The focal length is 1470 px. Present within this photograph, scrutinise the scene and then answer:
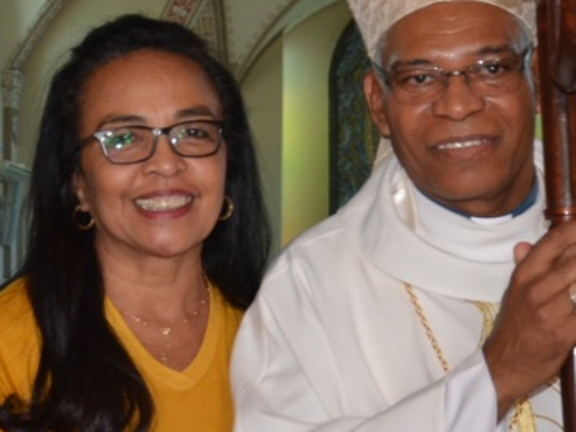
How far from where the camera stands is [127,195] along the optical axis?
2009 millimetres

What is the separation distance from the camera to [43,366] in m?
1.96

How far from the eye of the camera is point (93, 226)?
83.1 inches

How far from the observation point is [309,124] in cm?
2199

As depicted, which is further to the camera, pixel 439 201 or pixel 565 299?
pixel 439 201

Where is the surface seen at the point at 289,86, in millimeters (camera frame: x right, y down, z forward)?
(29, -1918, 21850)

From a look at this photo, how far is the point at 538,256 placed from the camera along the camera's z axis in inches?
62.4

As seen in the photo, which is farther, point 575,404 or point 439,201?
point 439,201

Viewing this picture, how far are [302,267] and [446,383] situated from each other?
1.14 feet

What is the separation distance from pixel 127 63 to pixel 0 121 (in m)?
16.9

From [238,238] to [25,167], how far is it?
16510mm

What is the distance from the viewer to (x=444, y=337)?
204 centimetres

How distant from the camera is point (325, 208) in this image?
21.8 meters

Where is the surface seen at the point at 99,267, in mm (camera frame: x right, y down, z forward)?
(-262, 73, 2089)

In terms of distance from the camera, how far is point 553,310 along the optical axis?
62.6 inches

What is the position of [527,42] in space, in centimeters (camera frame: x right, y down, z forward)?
(34, -25, 208)

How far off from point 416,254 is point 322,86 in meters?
20.2

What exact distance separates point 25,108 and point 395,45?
17.3 meters

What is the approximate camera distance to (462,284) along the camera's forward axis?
2.02 meters

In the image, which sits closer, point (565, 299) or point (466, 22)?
point (565, 299)

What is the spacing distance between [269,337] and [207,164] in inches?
10.3
